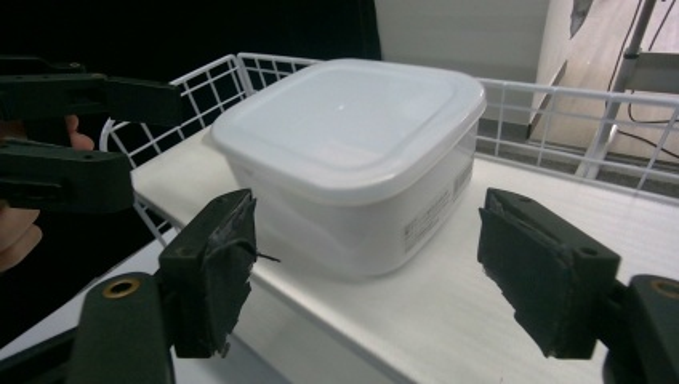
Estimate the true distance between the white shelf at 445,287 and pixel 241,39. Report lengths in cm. 123.4 centimetres
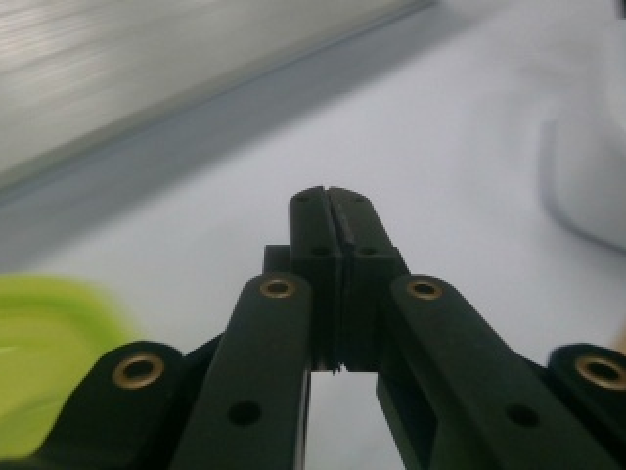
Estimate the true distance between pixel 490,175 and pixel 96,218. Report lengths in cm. 21.6 centimetres
